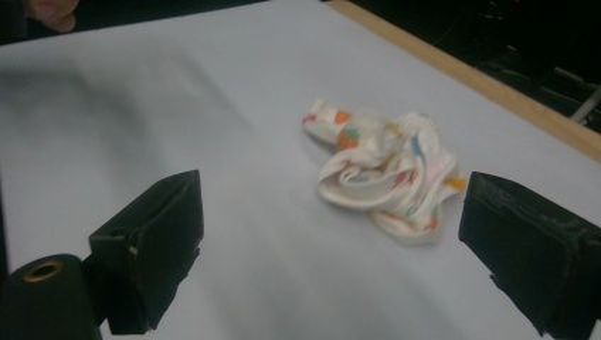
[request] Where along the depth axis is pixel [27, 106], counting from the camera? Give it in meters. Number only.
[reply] 0.320
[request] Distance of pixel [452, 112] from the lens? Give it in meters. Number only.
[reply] 0.369
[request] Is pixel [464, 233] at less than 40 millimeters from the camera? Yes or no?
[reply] no
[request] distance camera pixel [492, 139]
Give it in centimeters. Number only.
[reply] 34.0
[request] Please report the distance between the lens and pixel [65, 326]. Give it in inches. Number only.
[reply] 1.8
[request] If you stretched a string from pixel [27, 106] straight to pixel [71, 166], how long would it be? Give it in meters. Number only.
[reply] 0.115
